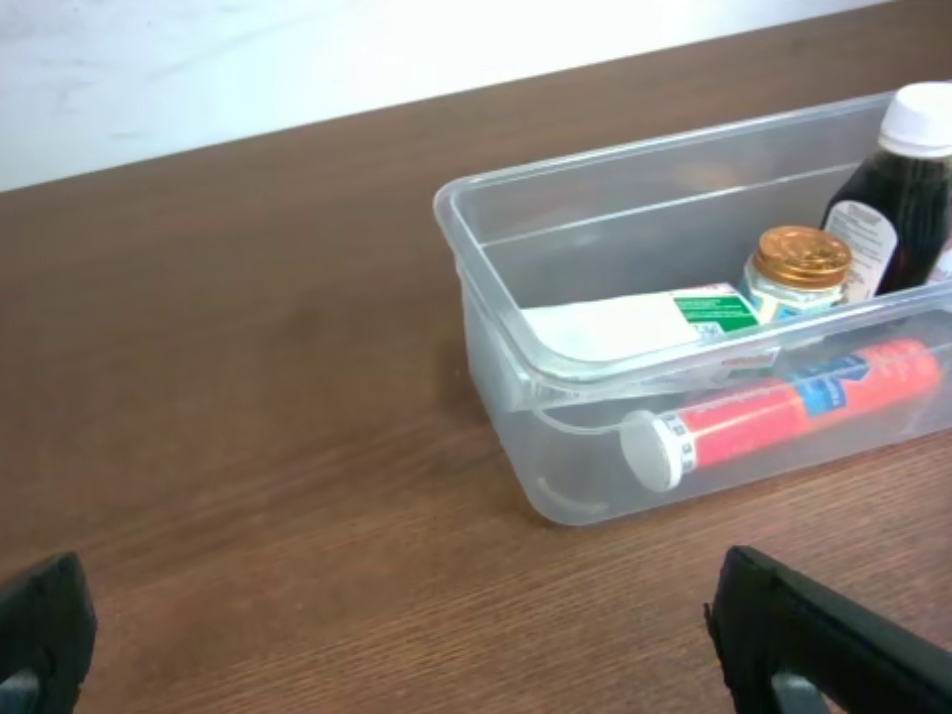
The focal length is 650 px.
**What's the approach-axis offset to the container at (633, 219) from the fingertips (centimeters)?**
22.0 cm forward.

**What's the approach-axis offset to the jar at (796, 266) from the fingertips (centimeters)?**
21.1 cm forward.

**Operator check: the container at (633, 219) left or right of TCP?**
My answer: right.

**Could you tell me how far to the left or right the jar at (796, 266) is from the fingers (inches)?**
7.0 in to the right or so.

